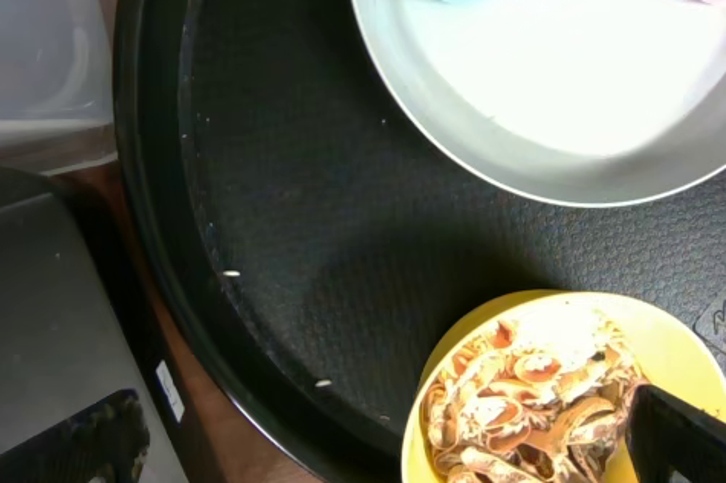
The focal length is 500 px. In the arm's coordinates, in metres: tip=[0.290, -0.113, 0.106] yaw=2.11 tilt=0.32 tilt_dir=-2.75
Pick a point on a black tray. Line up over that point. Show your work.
Black tray: pixel (295, 191)
Going straight down, the gripper lands at: (375, 282)
Gap right in the image ≈ -0.032 m
Gap up in the image ≈ 0.038 m
Image right, in the arm's axes = (cos(yaw), sin(yaw)) = (cos(2.11), sin(2.11)) = (-0.513, 0.858)
Image up, in the arm's axes = (-sin(yaw), cos(yaw)) = (-0.858, -0.513)
Move = gap right · image right + gap up · image up = -0.032 · (-0.513, 0.858) + 0.038 · (-0.858, -0.513) = (-0.016, -0.047) m
Goal = tip + move = (0.290, -0.113) + (-0.016, -0.047) = (0.274, -0.160) m
Length of the move = √((-0.016)² + (-0.047)²) = 0.050 m
Lined up before moving (within 0.02 m)? 0.050 ≥ 0.02, so no
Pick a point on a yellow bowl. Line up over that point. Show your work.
Yellow bowl: pixel (673, 355)
Going straight down, the gripper lands at: (375, 282)
Gap right in the image ≈ 0.112 m
Gap up in the image ≈ -0.021 m
Image right, in the arm's axes = (cos(yaw), sin(yaw)) = (cos(2.11), sin(2.11)) = (-0.513, 0.858)
Image up, in the arm's axes = (-sin(yaw), cos(yaw)) = (-0.858, -0.513)
Move = gap right · image right + gap up · image up = 0.112 · (-0.513, 0.858) + (-0.021) · (-0.858, -0.513) = (-0.039, 0.107) m
Goal = tip + move = (0.290, -0.113) + (-0.039, 0.107) = (0.251, -0.006) m
Length of the move = √((-0.039)² + 0.107²) = 0.114 m
Lined up before moving (within 0.02 m)? 0.114 ≥ 0.02, so no
